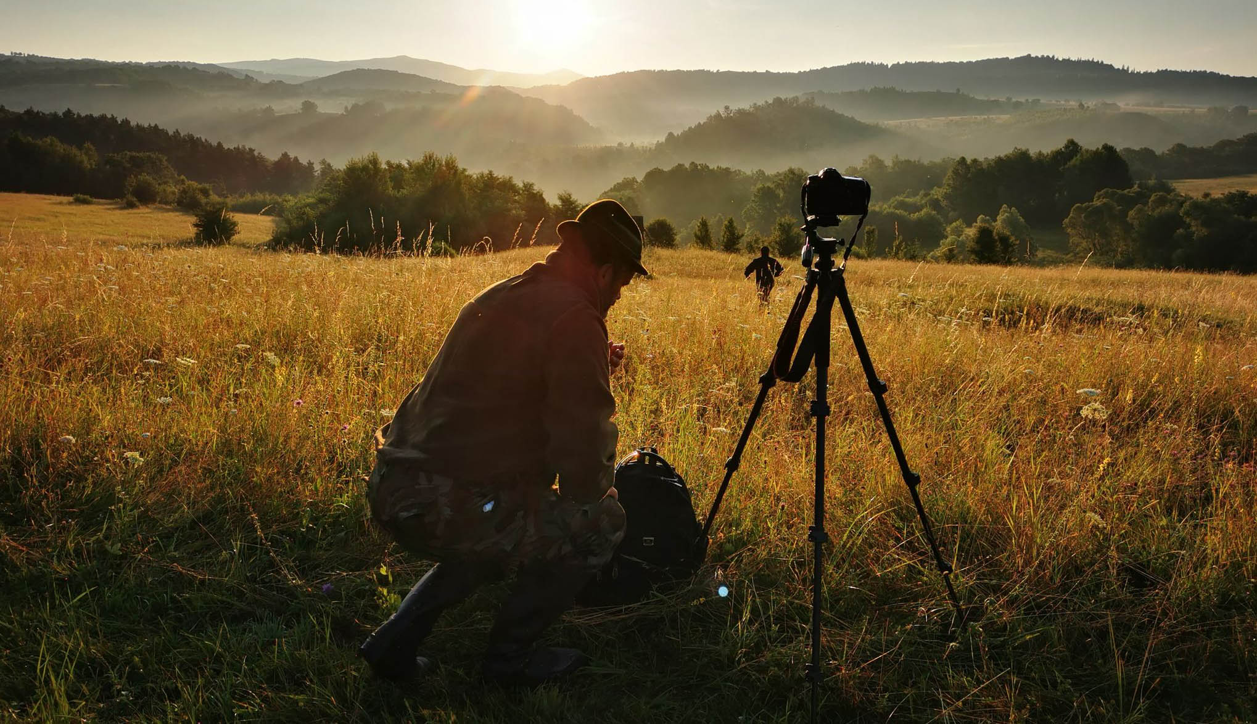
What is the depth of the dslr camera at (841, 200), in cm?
273.0
